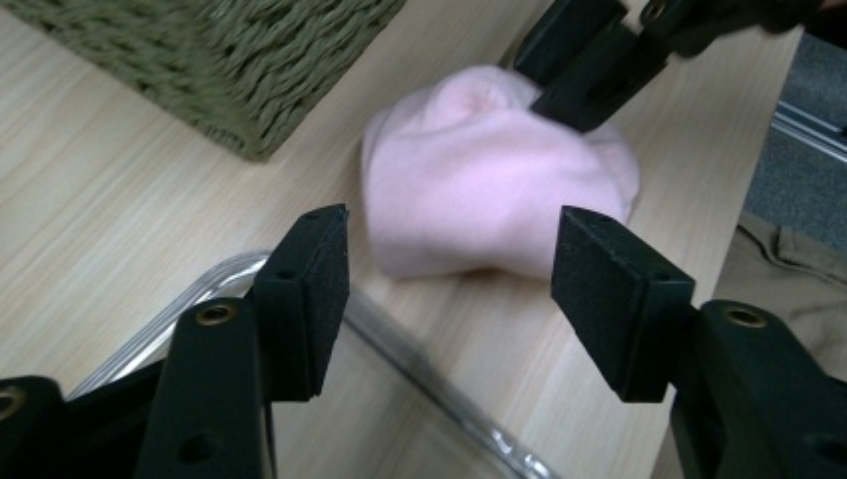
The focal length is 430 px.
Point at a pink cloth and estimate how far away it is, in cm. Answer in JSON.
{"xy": [488, 180], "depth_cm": 13.4}
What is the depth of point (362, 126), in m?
0.185
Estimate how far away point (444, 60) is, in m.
0.202
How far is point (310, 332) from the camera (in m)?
0.078
